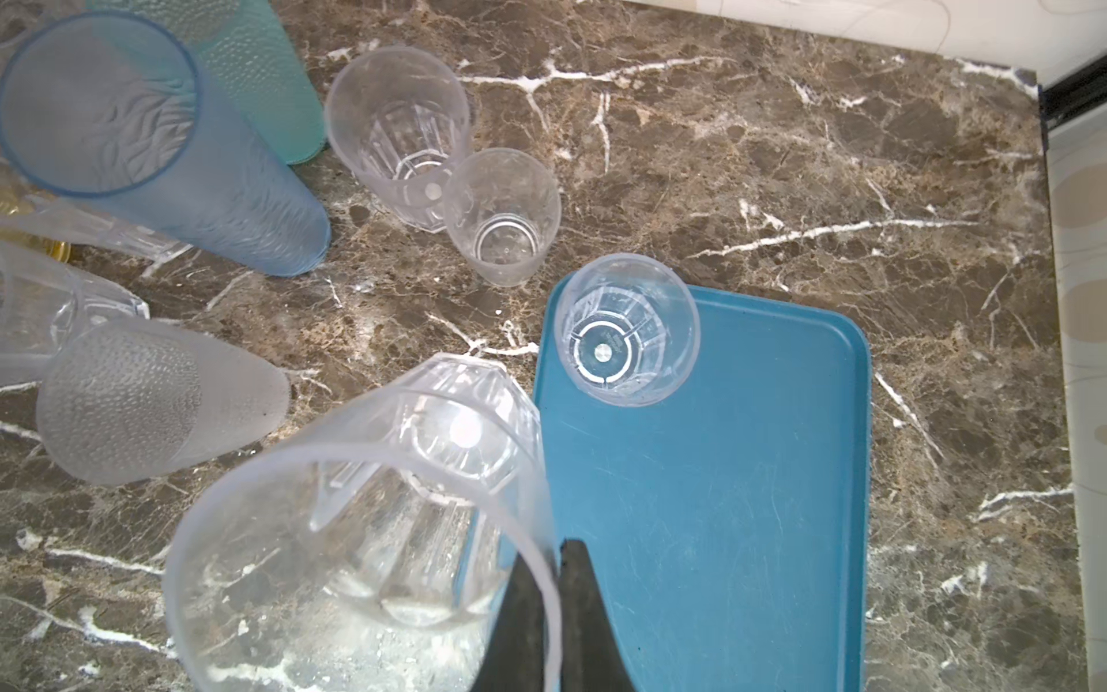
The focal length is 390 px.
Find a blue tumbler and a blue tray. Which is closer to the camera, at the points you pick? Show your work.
Blue tumbler: at (124, 131), depth ≈ 20.9 cm
Blue tray: at (709, 491), depth ≈ 30.1 cm
Compare the depths: 20.9 < 30.1
Answer: blue tumbler
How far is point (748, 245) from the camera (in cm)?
33.7
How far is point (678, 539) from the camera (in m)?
0.295
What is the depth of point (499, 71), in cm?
33.9
